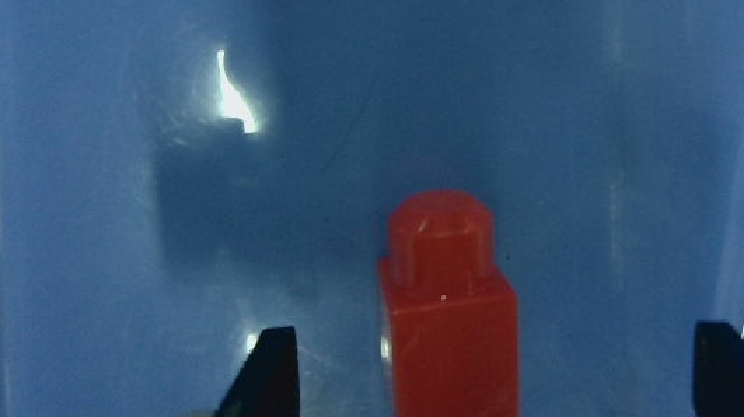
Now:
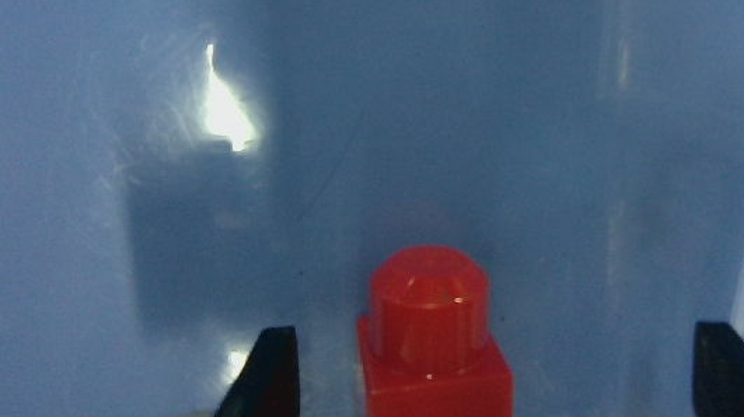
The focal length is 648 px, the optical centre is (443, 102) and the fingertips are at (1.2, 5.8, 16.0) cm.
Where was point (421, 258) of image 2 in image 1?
[432, 200]
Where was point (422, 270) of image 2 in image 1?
[434, 209]
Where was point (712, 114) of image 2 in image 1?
[692, 73]
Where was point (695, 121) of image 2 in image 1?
[677, 79]
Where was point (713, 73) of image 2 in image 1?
[693, 37]
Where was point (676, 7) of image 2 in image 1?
out of view
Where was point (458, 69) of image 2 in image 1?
[458, 34]
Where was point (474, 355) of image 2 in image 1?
[482, 280]
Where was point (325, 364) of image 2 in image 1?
[347, 303]
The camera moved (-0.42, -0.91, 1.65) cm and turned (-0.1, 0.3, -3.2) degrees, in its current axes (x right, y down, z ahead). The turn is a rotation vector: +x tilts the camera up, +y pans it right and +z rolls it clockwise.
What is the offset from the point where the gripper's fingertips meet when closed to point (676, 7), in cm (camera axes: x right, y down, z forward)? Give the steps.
In image 1: out of view, so can't triangulate
Estimated depth ≈ 16.3 cm
Right of the camera = (x − centre x) × depth / focal length = (676 − 443) × 16.3 / 648 = 5.9 cm
Down from the camera = (y − centre y) × depth / focal length = (7 − 102) × 16.3 / 648 = -2.4 cm
From the fingertips = (right, down, depth) − fingertips = (5.9, -2.4, 16.3) − (1.2, 5.8, 16.0) = (4.7, -8.2, 0.3) cm
If I closed now, would that point be between the fingertips? no
